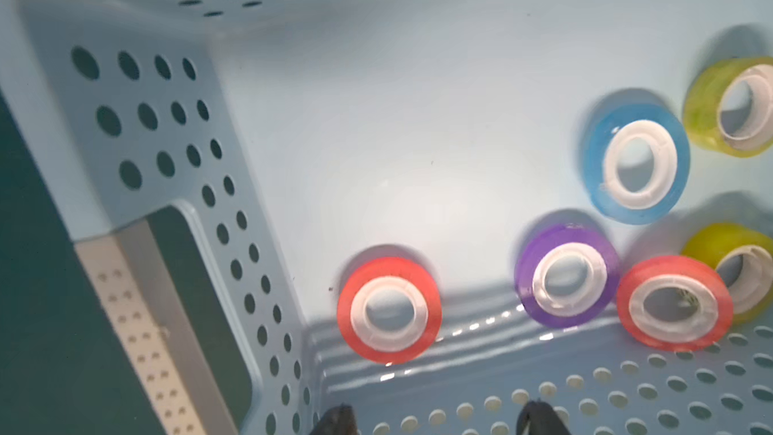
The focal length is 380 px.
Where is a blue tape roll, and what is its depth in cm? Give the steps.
Location: (633, 122)
Edge pixels: (636, 104), (636, 224)
Span in the image = 224 - 104 = 120 px
Physical span ~ 5.7 cm
Distance = focal length * physical span / span in the image = 380 * 5.7 / 120 = 18.1 cm
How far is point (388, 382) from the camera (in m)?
0.219
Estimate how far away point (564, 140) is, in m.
0.190
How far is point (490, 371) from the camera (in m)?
0.220
